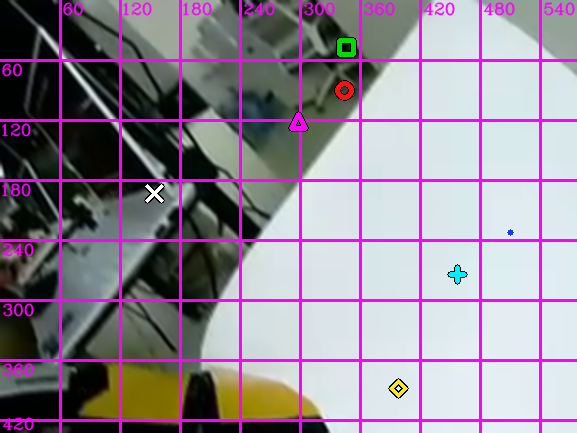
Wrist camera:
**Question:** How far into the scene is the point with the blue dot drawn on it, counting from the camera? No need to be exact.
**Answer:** 31 centimeters

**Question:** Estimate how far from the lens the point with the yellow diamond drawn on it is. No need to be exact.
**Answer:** 28 centimeters

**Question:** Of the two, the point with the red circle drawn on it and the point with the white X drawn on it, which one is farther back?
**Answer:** the point with the red circle drawn on it

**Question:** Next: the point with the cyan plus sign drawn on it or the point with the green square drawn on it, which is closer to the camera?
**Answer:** the point with the cyan plus sign drawn on it

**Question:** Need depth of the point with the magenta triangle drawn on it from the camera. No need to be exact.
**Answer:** 367 centimeters

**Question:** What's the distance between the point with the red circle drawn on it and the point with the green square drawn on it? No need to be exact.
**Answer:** 34 centimeters

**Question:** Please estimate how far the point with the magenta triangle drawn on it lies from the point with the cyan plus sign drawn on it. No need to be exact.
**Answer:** 345 centimeters

